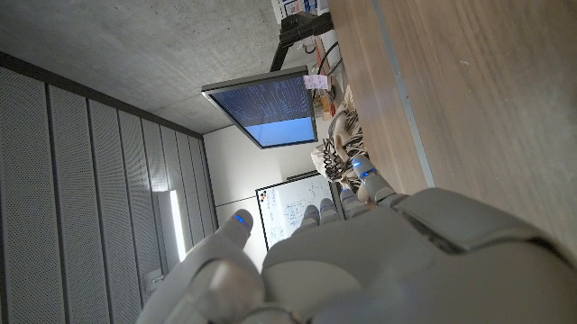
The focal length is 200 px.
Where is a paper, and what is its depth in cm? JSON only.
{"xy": [315, 81], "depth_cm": 66.2}
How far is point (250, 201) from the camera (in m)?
2.386
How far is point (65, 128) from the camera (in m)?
1.198
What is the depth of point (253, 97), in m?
0.739
